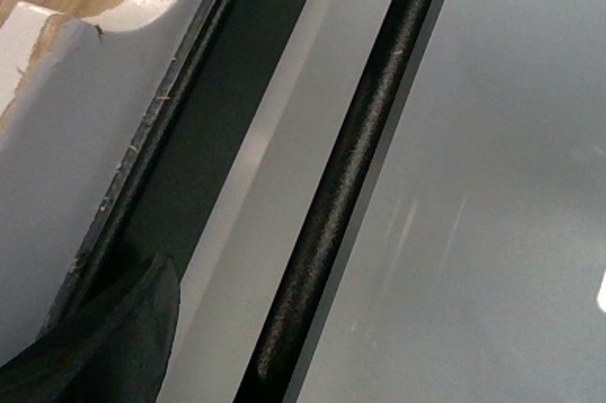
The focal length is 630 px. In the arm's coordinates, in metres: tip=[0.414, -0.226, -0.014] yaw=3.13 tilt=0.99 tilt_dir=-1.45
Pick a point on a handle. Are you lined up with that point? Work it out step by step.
Handle: at (363, 129)
Going straight down, the gripper lands at: (453, 385)
Gap right in the picture ≈ -0.007 m
Gap up in the picture ≈ 0.022 m
Picture right, in the arm's axes = (cos(yaw), sin(yaw)) = (cos(3.13), sin(3.13)) = (-1.000, 0.012)
Picture up, in the arm's axes = (-sin(yaw), cos(yaw)) = (-0.012, -1.000)
Move = gap right × picture right + gap up × picture up = -0.007 × (-1.000, 0.012) + 0.022 × (-0.012, -1.000) = (0.007, -0.022) m
Target = tip + move = (0.414, -0.226) + (0.007, -0.022) = (0.421, -0.248) m
Distance to move = √(0.007² + (-0.022)²) = 0.023 m
Lined up (within 0.02 m)? 0.023 ≥ 0.02, so no
